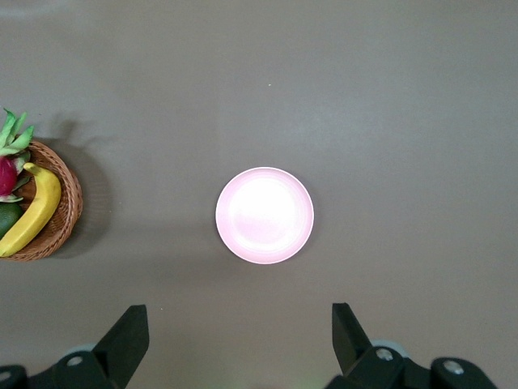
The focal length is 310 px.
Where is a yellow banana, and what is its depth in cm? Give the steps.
Position in the image: (33, 213)
Opposite edges: (20, 249), (46, 169)
Apparent span = sqrt((46 - 20)**2 + (249 - 169)**2) = 84 px
Physical span ~ 16.2 cm
Depth = focal length * physical span / apparent span = 310 * 16.2 / 84 = 59.8 cm
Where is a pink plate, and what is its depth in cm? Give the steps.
Position in the image: (265, 216)
Opposite edges: (230, 180), (299, 250)
Apparent span = sqrt((299 - 230)**2 + (250 - 180)**2) = 98 px
Physical span ~ 19.9 cm
Depth = focal length * physical span / apparent span = 310 * 19.9 / 98 = 62.9 cm
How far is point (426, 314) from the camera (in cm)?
66.2
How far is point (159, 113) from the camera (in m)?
0.644
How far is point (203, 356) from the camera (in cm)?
68.6
